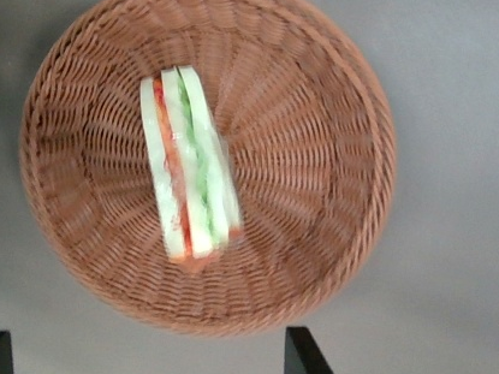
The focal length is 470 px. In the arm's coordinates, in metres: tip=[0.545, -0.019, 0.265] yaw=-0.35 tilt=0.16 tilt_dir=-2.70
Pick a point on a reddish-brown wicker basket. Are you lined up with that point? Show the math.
Reddish-brown wicker basket: pixel (296, 98)
Where the gripper would land: (220, 188)
Gap right in the image ≈ 0.056 m
Gap up in the image ≈ 0.053 m
Image right, in the arm's axes = (cos(yaw), sin(yaw)) = (cos(-0.35), sin(-0.35)) = (0.939, -0.343)
Image up, in the arm's axes = (-sin(yaw), cos(yaw)) = (0.343, 0.939)
Move = gap right · image right + gap up · image up = 0.056 · (0.939, -0.343) + 0.053 · (0.343, 0.939) = (0.071, 0.031) m
Goal = tip + move = (0.545, -0.019) + (0.071, 0.031) = (0.616, 0.012) m
Distance to move = √(0.071² + 0.031²) = 0.077 m
Lined up (within 0.02 m)? 0.077 ≥ 0.02, so no
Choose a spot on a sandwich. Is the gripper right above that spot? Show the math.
Sandwich: pixel (200, 214)
Where the gripper would land: (220, 188)
Gap right in the image ≈ -0.013 m
Gap up in the image ≈ -0.015 m
Image right, in the arm's axes = (cos(yaw), sin(yaw)) = (cos(-0.35), sin(-0.35)) = (0.939, -0.343)
Image up, in the arm's axes = (-sin(yaw), cos(yaw)) = (0.343, 0.939)
Move = gap right · image right + gap up · image up = -0.013 · (0.939, -0.343) + (-0.015) · (0.343, 0.939) = (-0.017, -0.010) m
Goal = tip + move = (0.545, -0.019) + (-0.017, -0.010) = (0.528, -0.029) m
Distance to move = √((-0.017)² + (-0.010)²) = 0.01972 m
Lined up (within 0.02 m)? 0.01972 < 0.02, so yes
